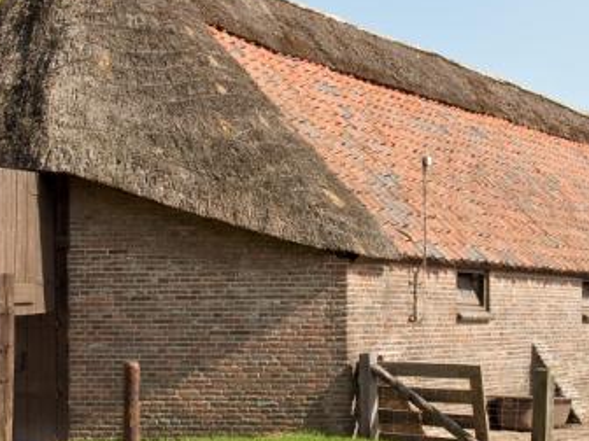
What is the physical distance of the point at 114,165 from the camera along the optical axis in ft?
43.4

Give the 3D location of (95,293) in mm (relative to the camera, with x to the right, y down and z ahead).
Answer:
(-2494, 912, 13426)

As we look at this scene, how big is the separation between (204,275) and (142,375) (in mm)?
1456

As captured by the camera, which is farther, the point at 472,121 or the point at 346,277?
the point at 472,121

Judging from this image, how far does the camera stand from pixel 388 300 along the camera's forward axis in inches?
556

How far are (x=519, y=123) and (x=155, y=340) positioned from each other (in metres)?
13.9

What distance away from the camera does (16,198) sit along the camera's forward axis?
42.1 ft

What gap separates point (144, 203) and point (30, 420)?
3.12m

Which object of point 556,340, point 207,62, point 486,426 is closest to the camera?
point 486,426

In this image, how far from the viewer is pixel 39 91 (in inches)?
549

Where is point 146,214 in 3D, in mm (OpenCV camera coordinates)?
(-1863, -77, 13457)

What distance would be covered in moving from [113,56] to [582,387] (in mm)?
10030

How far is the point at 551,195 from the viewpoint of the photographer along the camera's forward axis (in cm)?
2155

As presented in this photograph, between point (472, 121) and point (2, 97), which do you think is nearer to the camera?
point (2, 97)

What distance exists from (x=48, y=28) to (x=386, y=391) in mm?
6804

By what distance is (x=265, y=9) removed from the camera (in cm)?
1907

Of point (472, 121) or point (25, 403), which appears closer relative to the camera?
point (25, 403)

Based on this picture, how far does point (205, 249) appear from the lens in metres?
13.3

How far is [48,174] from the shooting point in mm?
13561

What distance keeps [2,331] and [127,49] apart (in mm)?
4761

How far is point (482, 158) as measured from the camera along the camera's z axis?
20689mm

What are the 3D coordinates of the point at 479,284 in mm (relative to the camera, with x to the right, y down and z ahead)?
(2856, 988, 16398)

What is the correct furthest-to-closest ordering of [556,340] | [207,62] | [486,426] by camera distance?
[556,340] > [207,62] > [486,426]
